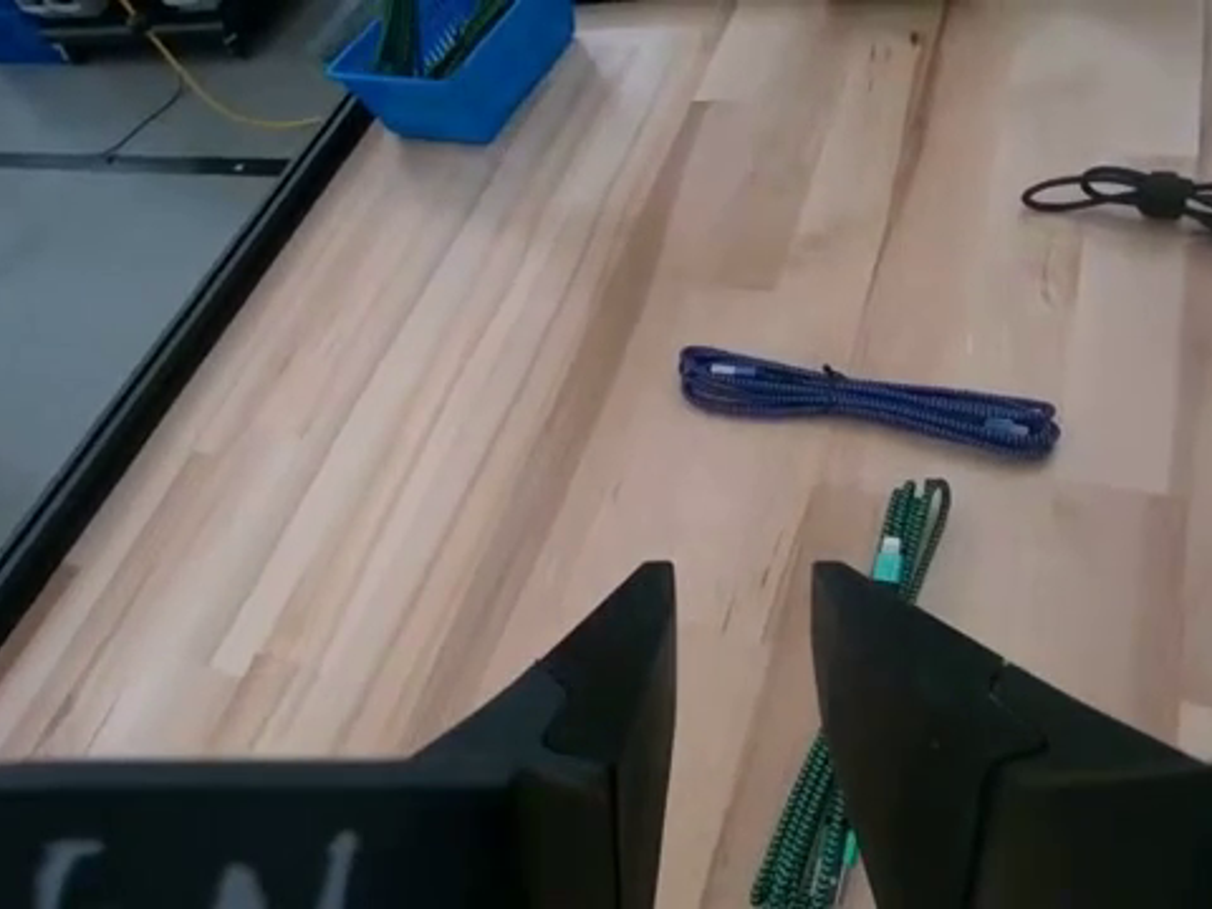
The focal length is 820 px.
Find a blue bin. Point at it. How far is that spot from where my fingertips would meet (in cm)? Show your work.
Where the fingertips would meet: at (749, 605), depth ~ 11.0 cm
Blue bin: at (455, 109), depth ~ 51.1 cm
Forward = object depth - fingertip depth = 51.1 - 11.0 = 40.1 cm
Right of the fingertips ~ -14.7 cm
Down from the fingertips ~ -24.0 cm
Straight-line distance = sqrt(forward**2 + right**2 + down**2) = sqrt(40.1**2 + (-14.7)**2 + (-24.0)**2) = 49.0 cm
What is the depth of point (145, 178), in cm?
238.6
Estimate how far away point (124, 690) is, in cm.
38.4
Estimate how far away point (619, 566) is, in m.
0.352
